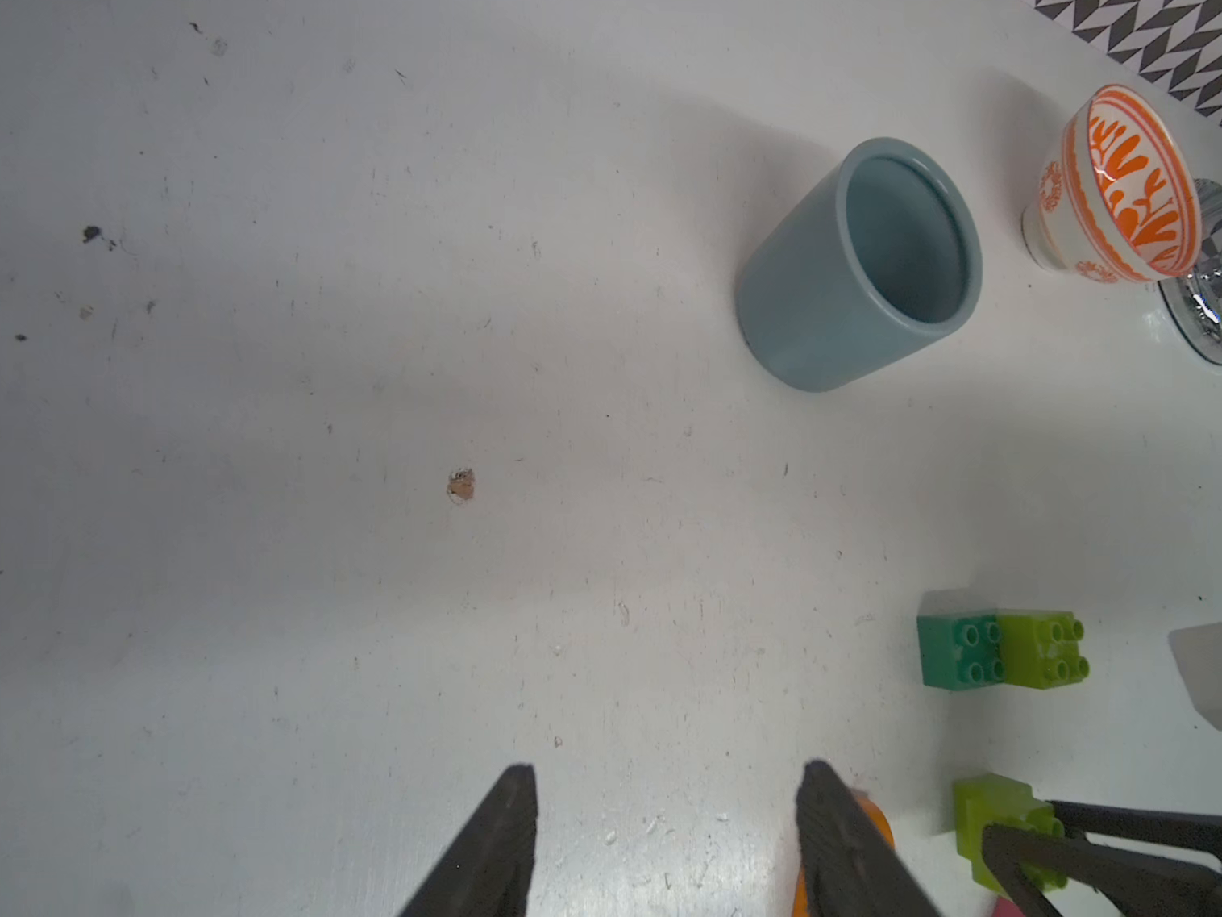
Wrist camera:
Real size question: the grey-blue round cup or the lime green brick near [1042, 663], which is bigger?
grey-blue round cup
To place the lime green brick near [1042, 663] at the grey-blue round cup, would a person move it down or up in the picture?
up
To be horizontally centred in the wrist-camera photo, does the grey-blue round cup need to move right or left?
left
